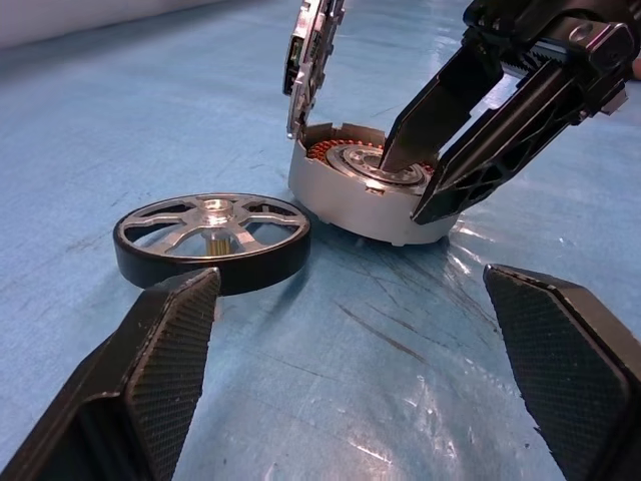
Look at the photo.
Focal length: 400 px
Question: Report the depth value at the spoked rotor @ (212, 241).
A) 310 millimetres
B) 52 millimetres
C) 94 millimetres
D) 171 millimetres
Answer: D) 171 millimetres

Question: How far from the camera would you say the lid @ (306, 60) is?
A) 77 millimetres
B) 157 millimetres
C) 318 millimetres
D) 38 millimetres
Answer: B) 157 millimetres

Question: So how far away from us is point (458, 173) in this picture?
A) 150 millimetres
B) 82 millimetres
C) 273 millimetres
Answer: A) 150 millimetres

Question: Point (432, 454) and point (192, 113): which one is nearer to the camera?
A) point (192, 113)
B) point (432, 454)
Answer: B) point (432, 454)

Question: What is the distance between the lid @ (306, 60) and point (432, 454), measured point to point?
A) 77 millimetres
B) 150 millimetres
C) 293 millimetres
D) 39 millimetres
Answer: B) 150 millimetres

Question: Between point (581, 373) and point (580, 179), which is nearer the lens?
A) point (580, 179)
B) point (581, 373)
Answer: B) point (581, 373)

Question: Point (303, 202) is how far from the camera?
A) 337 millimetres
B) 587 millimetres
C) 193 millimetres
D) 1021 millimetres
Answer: C) 193 millimetres

